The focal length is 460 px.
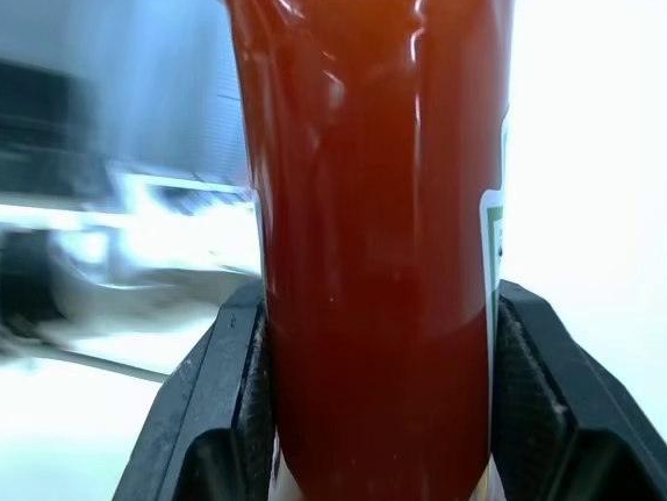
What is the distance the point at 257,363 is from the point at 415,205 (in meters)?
0.031

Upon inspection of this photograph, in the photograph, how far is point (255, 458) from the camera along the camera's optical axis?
6.4 cm

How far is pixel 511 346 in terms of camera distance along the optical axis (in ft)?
0.230

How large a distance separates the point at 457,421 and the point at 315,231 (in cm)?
3.7

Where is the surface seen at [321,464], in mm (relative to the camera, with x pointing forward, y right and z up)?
(72, -2, -33)

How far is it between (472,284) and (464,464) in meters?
0.030

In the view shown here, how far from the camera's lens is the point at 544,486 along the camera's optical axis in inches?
2.50

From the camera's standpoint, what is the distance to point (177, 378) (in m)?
0.065

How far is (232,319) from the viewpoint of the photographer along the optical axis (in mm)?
72

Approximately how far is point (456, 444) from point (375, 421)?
0.014 meters

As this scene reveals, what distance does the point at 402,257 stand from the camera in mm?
62

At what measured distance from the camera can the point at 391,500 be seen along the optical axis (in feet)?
0.232

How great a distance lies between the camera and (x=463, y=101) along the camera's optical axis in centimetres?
6.1

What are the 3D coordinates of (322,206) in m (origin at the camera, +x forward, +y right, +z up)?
(0.062, -0.002, 0.006)

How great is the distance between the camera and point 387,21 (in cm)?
5.7

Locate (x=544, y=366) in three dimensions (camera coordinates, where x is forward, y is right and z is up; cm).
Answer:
(6.5, 2.9, -1.6)
